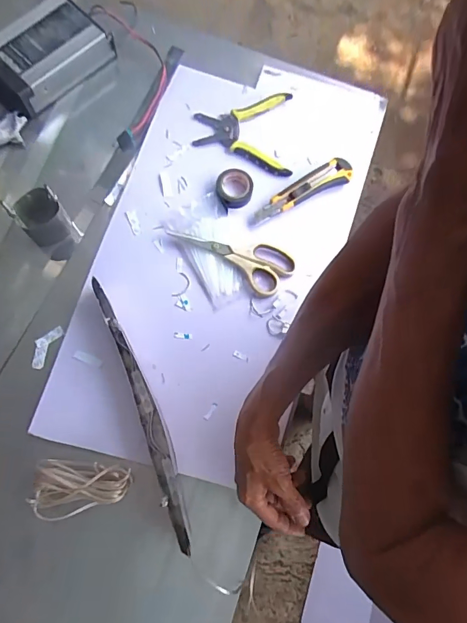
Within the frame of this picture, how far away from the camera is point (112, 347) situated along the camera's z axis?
548 millimetres

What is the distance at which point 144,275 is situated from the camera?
0.597 meters

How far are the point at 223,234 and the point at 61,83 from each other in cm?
36.0

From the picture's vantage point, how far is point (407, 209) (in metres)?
0.232

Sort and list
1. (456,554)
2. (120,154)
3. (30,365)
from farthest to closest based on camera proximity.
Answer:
(120,154) > (30,365) > (456,554)

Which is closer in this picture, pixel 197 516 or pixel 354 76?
pixel 197 516

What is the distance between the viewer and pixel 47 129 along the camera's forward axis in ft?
2.275

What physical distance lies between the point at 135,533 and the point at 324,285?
38.2cm

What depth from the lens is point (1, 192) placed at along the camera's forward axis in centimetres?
70.8

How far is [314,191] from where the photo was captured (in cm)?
63.0

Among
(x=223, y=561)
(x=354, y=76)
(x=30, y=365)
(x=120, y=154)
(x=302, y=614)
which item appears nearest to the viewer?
(x=223, y=561)

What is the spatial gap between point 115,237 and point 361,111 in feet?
1.506

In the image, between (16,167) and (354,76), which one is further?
(354,76)

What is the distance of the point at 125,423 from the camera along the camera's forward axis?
53.1cm

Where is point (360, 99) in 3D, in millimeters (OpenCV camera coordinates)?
(212, -352, 711)

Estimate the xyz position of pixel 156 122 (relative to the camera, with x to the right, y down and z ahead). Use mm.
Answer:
(-122, -299, 677)

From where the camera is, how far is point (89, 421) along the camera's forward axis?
532 mm

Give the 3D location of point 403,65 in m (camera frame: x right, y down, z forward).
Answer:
(0.684, -0.984, 1.718)

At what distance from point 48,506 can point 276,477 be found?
0.279m

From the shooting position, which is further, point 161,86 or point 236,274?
point 161,86

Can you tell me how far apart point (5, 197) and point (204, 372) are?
1.537 feet

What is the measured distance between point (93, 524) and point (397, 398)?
1.395 ft

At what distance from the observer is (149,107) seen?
699mm
